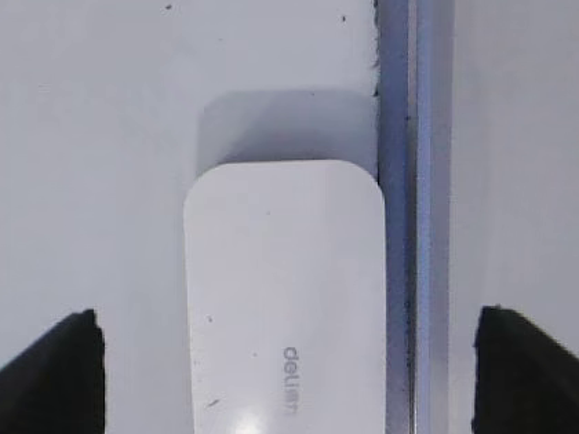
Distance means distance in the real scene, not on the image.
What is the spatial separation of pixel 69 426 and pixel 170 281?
0.136 m

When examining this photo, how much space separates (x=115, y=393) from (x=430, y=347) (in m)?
0.118

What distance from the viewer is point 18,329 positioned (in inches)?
9.39

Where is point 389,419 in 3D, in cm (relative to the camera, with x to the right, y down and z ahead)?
(3.8, 7.6, 25.5)

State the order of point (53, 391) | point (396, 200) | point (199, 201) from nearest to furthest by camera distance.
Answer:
1. point (53, 391)
2. point (199, 201)
3. point (396, 200)

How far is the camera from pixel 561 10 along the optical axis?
0.758ft

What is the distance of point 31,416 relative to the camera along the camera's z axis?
90 mm

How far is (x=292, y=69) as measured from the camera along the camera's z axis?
0.225 meters

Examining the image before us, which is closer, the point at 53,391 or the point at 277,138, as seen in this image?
the point at 53,391

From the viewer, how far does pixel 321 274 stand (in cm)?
21.6

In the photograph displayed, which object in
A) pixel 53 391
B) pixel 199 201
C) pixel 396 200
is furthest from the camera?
pixel 396 200

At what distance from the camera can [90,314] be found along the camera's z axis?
4.49 inches

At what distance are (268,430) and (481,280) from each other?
0.095m

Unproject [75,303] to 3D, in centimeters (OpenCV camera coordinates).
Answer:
(-7.5, 3.0, 23.8)

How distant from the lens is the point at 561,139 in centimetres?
24.2

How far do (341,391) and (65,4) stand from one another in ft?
0.506

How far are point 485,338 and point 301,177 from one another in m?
0.108

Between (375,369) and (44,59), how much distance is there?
14.8cm

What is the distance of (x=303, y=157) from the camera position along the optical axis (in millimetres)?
232

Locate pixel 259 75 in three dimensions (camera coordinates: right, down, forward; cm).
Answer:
(-1.0, -4.7, 22.5)

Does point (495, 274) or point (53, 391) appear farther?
point (495, 274)

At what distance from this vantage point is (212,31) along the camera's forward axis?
22.0 cm

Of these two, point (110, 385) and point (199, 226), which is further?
point (110, 385)
